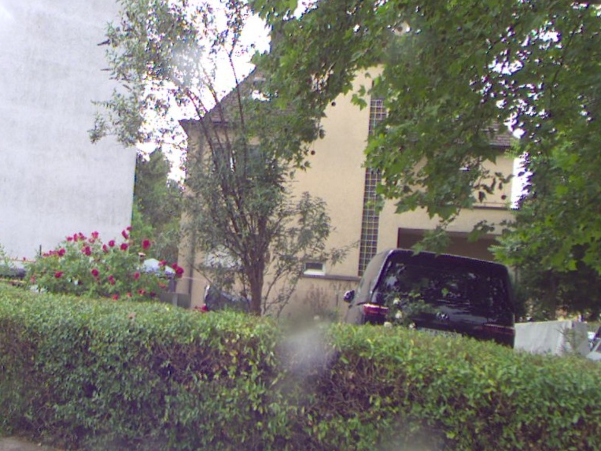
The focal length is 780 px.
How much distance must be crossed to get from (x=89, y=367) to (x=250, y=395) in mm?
1286

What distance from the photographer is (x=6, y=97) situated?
45.8 feet

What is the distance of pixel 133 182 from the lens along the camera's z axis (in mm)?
15279

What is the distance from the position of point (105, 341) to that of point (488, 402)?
2.34m

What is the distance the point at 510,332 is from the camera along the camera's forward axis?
983cm

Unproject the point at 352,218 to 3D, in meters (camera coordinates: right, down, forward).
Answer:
(1.63, -0.21, 27.14)

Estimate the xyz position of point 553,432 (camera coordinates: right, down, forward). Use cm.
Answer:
(111, 90, 372)

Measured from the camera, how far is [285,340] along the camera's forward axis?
14.2 feet

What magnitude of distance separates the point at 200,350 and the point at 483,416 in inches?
64.9

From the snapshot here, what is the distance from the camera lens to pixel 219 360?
180 inches

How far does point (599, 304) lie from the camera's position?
24.5 m

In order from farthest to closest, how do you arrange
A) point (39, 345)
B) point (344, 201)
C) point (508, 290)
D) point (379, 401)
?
point (344, 201) → point (508, 290) → point (39, 345) → point (379, 401)

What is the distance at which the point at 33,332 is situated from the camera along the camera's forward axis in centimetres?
513

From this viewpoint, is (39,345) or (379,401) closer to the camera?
(379,401)

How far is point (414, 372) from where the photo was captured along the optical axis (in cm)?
394

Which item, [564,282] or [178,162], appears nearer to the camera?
[178,162]

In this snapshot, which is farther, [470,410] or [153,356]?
[153,356]

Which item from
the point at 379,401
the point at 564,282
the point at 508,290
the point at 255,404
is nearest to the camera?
the point at 379,401

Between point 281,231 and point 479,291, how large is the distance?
18.1ft

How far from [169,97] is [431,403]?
391 cm

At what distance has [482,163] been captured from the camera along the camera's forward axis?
26.1ft

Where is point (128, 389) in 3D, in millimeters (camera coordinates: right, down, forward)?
(-1104, 1015, 4854)

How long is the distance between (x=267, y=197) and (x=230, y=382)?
2.55m
